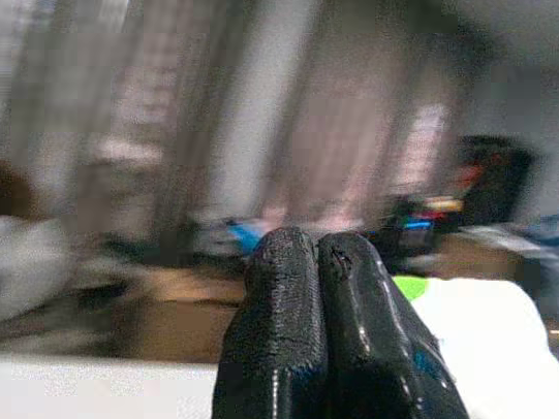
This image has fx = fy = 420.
How far is it from pixel x=380, y=300 over to pixel x=270, y=322 in cm?
1.9 centimeters

From the viewpoint of this shot, is pixel x=346, y=281 under 2.9 centimeters away?
No

Report the depth value at pixel x=334, y=337. (Unit: cm)
6.4 centimeters

the depth at pixel x=337, y=376 in cm?
6.1 centimeters

Depth estimate for pixel x=350, y=294, please. (Unit: cm)
6.9 centimeters

Distance from camera to pixel x=340, y=347: does it exceed 8 centimeters?
No

Depth reading at pixel x=270, y=322 in cm?
6.2 centimeters

What's the camera depth reading for pixel x=380, y=300 in cm?
6.7 centimeters

